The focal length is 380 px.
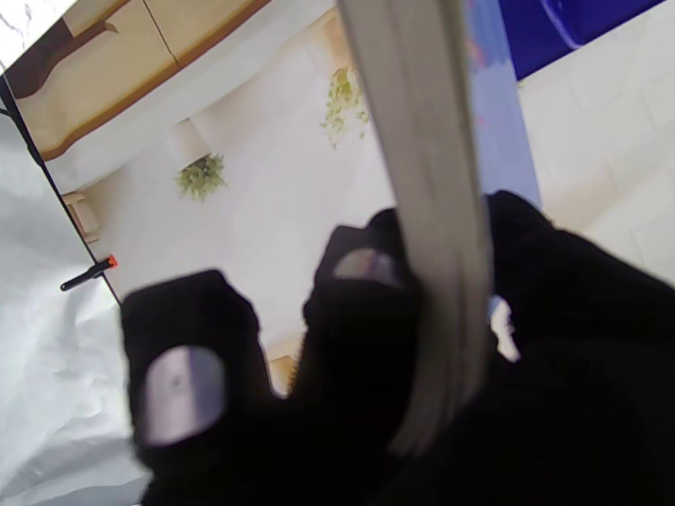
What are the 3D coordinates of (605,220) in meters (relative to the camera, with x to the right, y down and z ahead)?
(0.343, -0.042, 0.470)

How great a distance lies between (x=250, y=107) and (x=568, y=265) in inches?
20.57

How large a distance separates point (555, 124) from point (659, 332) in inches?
19.25

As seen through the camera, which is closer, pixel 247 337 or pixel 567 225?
pixel 247 337

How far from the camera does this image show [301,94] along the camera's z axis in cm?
50.3

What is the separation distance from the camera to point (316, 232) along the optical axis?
0.559m

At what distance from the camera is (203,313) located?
0.078m

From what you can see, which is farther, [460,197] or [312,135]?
[312,135]

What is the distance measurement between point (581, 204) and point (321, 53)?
14.98 inches

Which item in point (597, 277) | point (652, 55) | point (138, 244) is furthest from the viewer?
point (138, 244)

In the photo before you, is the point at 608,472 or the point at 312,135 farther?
the point at 312,135

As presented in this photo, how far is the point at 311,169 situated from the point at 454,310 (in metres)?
0.480

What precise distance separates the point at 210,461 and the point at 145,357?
0.075 ft

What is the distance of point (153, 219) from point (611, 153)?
2.148 ft

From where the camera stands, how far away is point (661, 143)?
1.404 feet

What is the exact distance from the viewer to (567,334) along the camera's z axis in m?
0.065

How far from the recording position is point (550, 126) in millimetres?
463

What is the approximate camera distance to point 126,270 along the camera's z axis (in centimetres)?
67.1

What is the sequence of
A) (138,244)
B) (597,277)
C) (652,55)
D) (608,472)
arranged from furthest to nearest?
1. (138,244)
2. (652,55)
3. (597,277)
4. (608,472)

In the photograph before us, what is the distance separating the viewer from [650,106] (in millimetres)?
423

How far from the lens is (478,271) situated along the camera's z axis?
0.240 feet

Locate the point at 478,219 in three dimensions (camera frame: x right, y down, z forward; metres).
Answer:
(0.027, -0.006, 0.072)

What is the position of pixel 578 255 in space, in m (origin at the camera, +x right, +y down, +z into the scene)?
(0.047, 0.001, 0.072)
